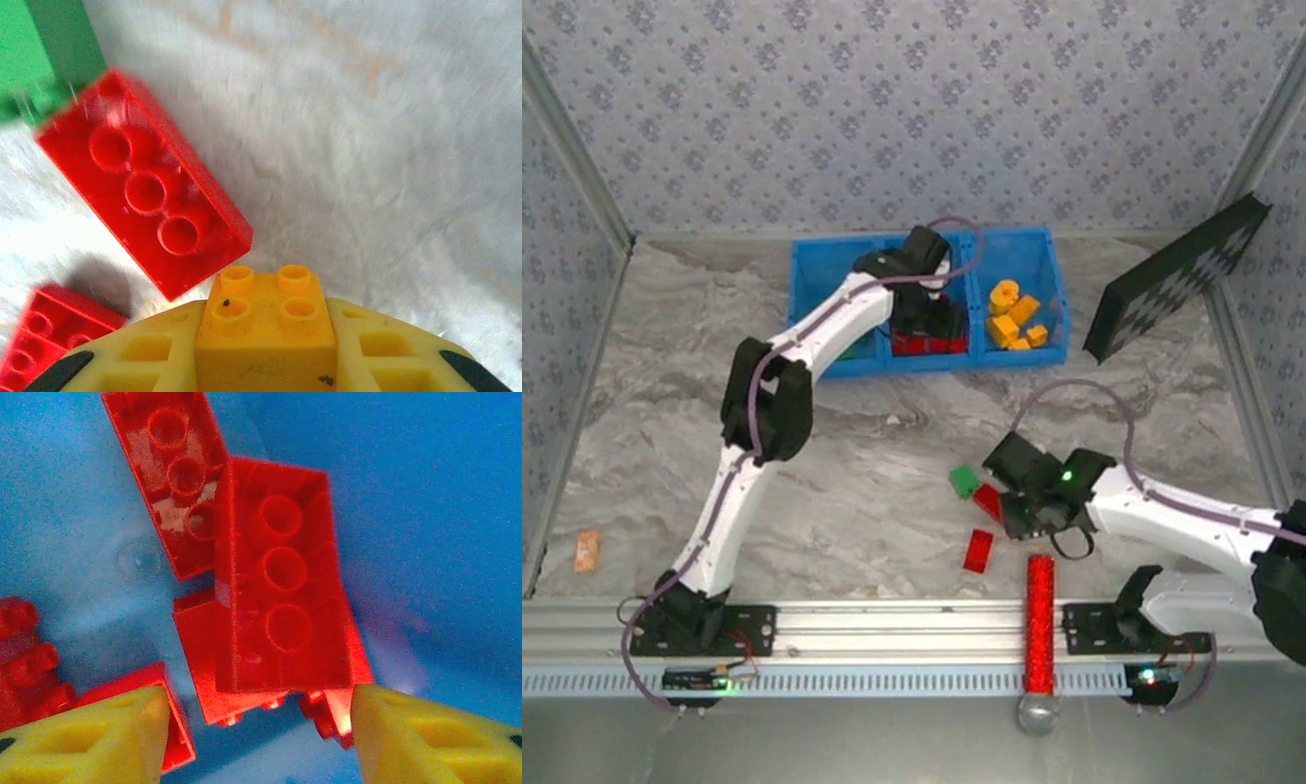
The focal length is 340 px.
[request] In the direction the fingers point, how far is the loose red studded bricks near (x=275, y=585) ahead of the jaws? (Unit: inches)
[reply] 0.5 in forward.
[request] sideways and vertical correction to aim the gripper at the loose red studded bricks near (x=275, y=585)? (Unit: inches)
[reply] Move the gripper 0.2 in right and 1.2 in up.
